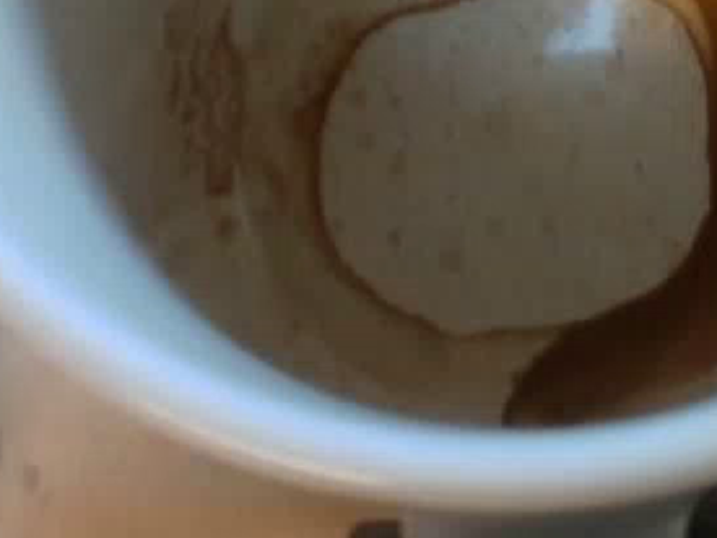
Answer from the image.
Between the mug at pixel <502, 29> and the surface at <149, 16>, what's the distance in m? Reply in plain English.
Roughly 0.052 m.
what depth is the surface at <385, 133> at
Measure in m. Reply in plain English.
About 0.179 m.
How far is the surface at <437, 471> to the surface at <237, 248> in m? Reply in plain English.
Estimated: 0.076 m.
